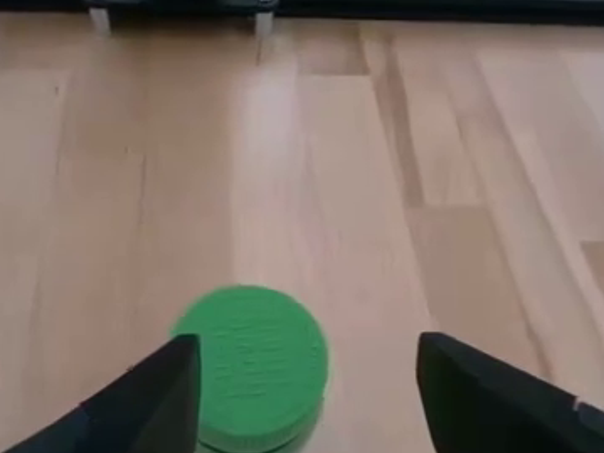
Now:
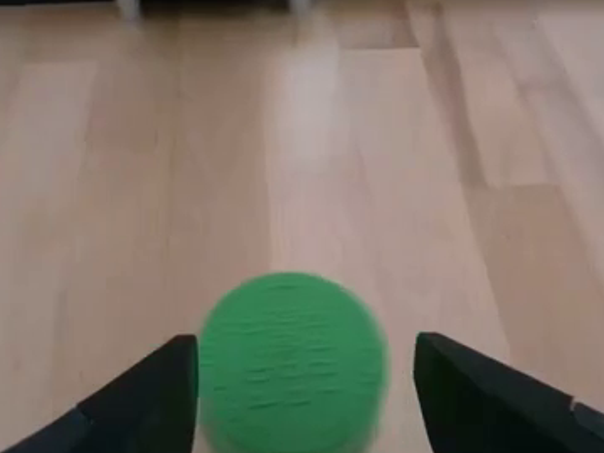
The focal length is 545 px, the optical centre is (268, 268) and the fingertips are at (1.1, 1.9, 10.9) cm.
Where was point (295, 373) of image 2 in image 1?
[254, 369]
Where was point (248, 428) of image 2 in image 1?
[213, 416]
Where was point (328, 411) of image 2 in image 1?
[280, 401]
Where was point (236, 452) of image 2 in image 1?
[202, 436]
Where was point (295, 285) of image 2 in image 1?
[253, 295]
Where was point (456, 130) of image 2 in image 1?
[401, 155]
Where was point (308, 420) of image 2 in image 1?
[264, 407]
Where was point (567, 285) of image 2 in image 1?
[490, 295]
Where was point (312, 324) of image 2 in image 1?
[269, 330]
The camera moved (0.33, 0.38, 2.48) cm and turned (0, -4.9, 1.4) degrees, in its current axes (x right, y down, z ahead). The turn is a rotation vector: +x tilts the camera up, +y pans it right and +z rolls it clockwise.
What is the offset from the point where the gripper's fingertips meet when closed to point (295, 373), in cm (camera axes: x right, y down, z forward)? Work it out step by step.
Same point in image 1: (254, 369)
Lens distortion: small
With the camera's turn undone = (254, 369) rotated by (0, 4.9, -1.4) degrees = (303, 369)
Disparity in x = 303 - 295 = 8 px, too small to triangulate
Estimated depth ≈ 12.3 cm
Right of the camera = (x - centre x) * depth / focal length = (295 - 268) * 12.3 / 545 = 0.6 cm
Down from the camera = (y - centre y) * depth / focal length = (373 - 268) * 12.3 / 545 = 2.4 cm
From the fingertips = (right, down, depth) - fingertips = (0.6, 2.4, 12.3) - (1.1, 1.9, 10.9) = (-0.5, 0.5, 1.4) cm
Would closing now pinch that exact spot? maybe
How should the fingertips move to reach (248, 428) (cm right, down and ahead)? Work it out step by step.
Same point in image 1: (213, 416)
Lens distortion: small
With the camera's turn undone = (213, 416) rotated by (0, 4.9, -1.4) degrees = (263, 416)
Disparity in x = 263 - 248 = 15 px
Pixels from centre = 263 - 268 = -5 px
Depth = (focal length * move right - pixels from centre * move ahead) / disparity = (545 * 0.33 - (-5) * 2.48) / 15 = (179.85 - (-12.4)) / 15 = 192.25 / 15 = 12.8 cm
Right of the camera = (x - centre x) * depth / focal length = (248 - 268) * 12.8 / 545 = -0.5 cm
Down from the camera = (y - centre y) * depth / focal length = (428 - 268) * 12.8 / 545 = 3.8 cm
From the fingertips = (right, down, depth) - fingertips = (-0.5, 3.8, 12.8) - (1.1, 1.9, 10.9) = (-1.6, 1.9, 1.9) cm
Would closing now pinch that exact spot? no
